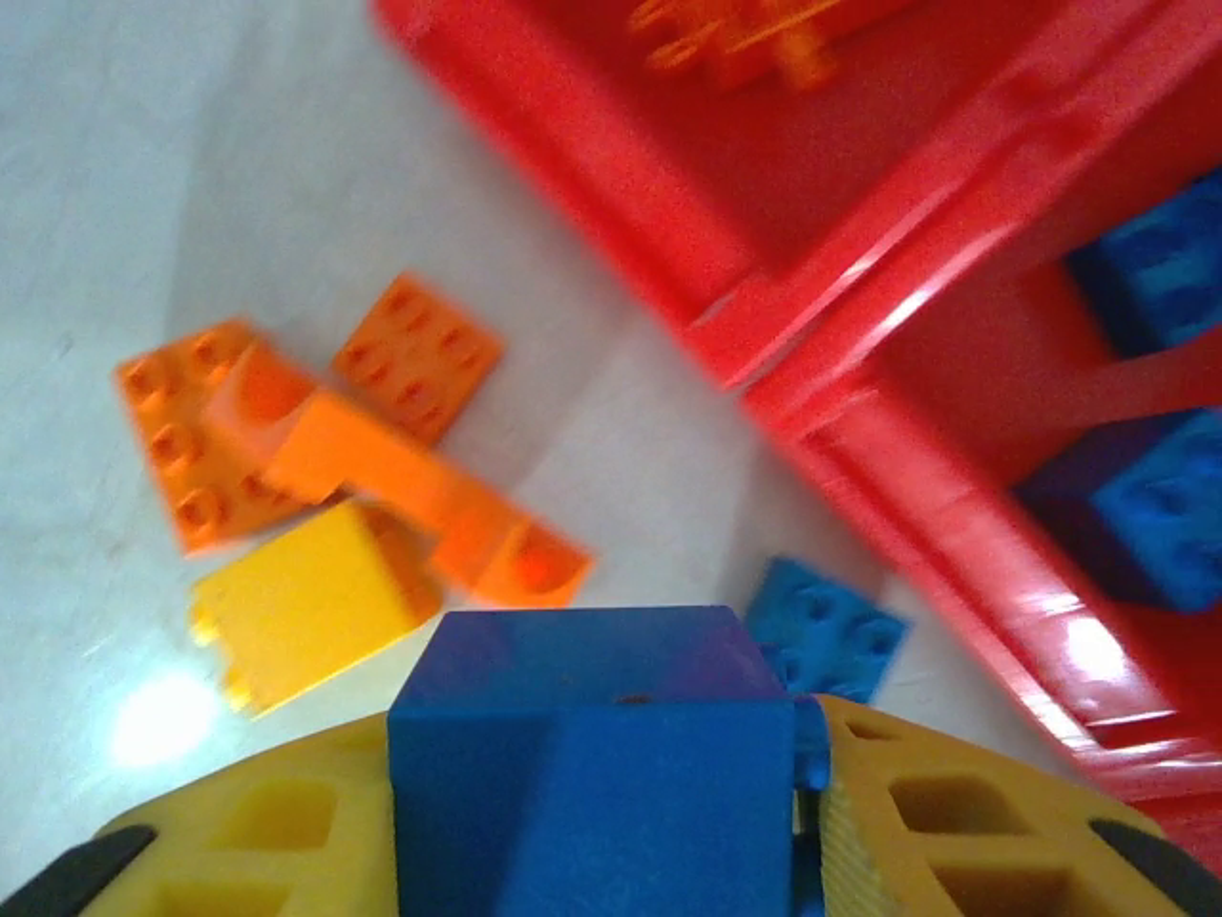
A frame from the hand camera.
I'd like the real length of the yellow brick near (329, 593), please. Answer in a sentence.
I'd say 4.4 centimetres.
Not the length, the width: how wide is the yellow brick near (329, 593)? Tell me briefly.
3.1 centimetres
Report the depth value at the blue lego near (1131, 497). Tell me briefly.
Maybe 15.3 centimetres.
